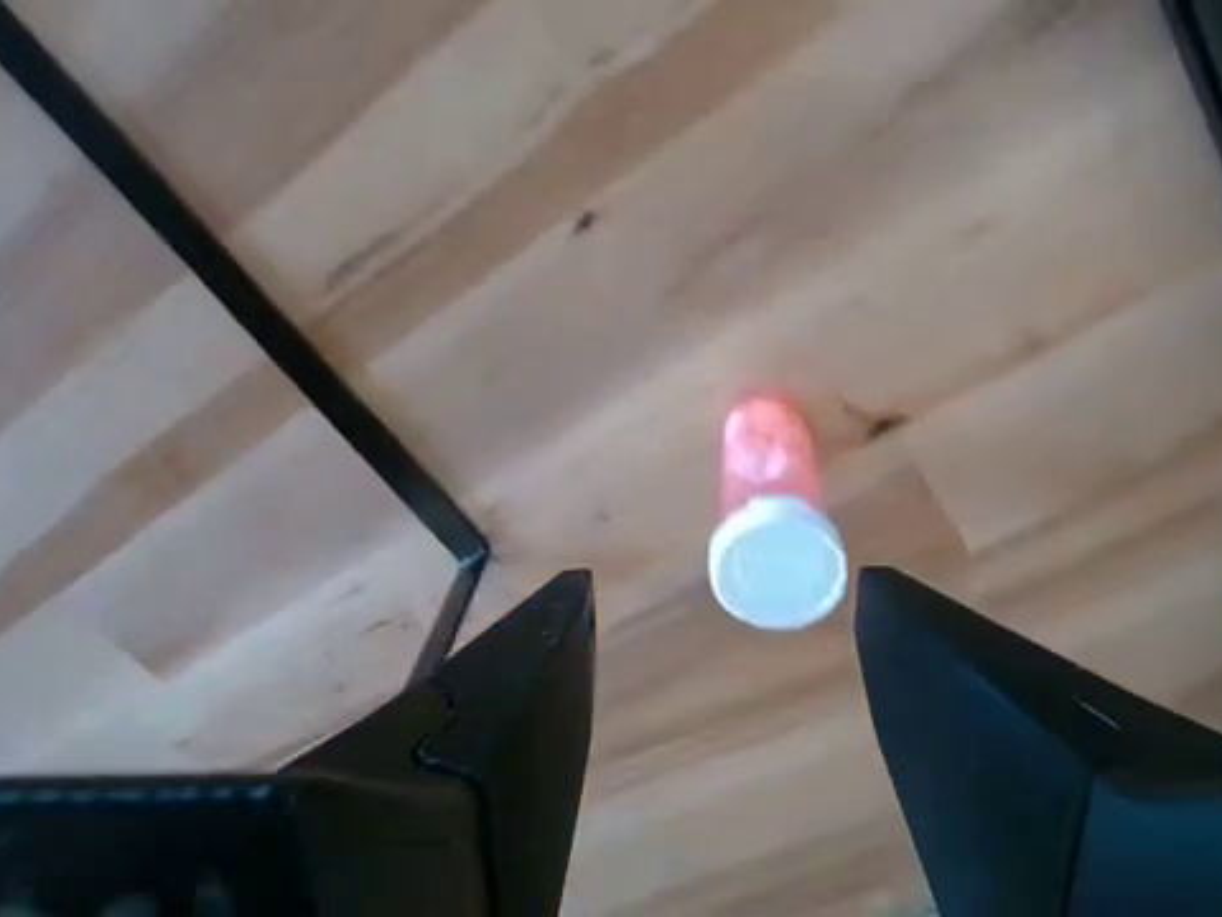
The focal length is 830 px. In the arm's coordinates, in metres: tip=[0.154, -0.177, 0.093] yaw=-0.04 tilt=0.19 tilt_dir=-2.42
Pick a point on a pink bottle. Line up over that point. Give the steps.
Pink bottle: pixel (777, 561)
Spot straight below the gripper: (763, 327)
Error right in the image ≈ 0.007 m
Error up in the image ≈ -0.024 m
Image right, in the arm's axes = (cos(yaw), sin(yaw)) = (cos(-0.04), sin(-0.04)) = (0.999, -0.040)
Image up, in the arm's axes = (-sin(yaw), cos(yaw)) = (0.040, 0.999)
Move = error right × image right + error up × image up = 0.007 × (0.999, -0.040) + (-0.024) × (0.040, 0.999) = (0.006, -0.024) m
New position = tip + move = (0.154, -0.177) + (0.006, -0.024) = (0.160, -0.201) m
Distance to move = √(0.006² + (-0.024)²) = 0.025 m
Lined up before the move (within 0.02 m)? 0.025 ≥ 0.02, so no
